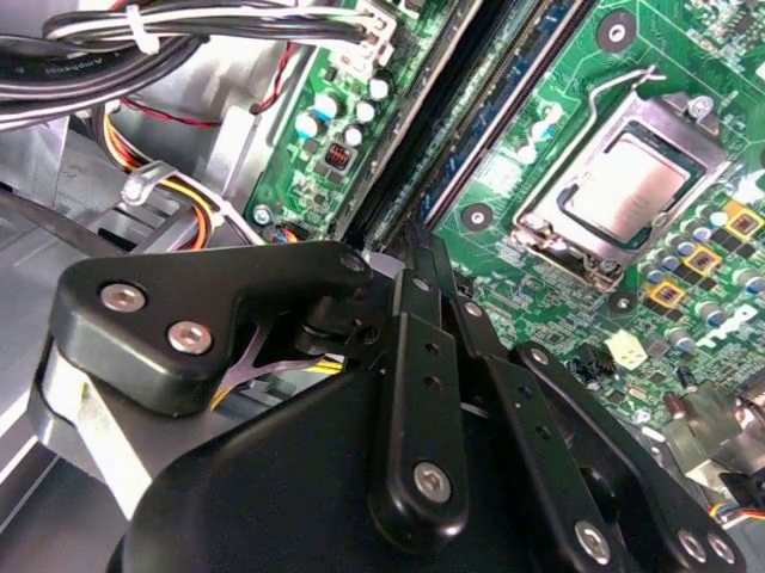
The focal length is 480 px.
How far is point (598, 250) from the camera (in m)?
0.183
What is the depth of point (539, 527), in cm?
6.9
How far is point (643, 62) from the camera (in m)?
0.152
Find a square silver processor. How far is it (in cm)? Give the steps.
Position in the image: (630, 182)
Opposite edges: (600, 229), (653, 151)
Apparent span = √((653 - 600)² + (229 - 151)²) = 94 px
Physical span ≈ 3.2 cm
Distance from the camera = focal length · physical span / apparent span = 480 · 3.2 / 94 = 16.3 cm
